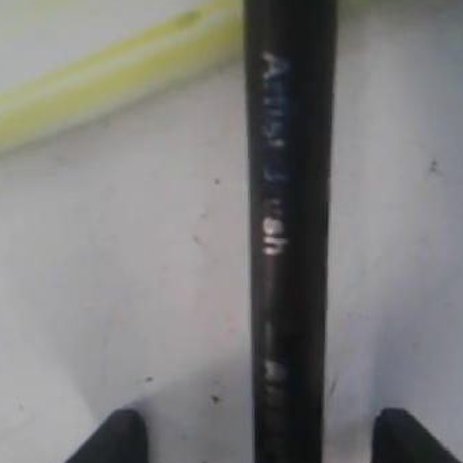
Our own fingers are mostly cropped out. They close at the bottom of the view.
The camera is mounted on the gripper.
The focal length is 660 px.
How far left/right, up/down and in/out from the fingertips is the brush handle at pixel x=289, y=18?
0.003 m to the right, 0.073 m up and 0.018 m back
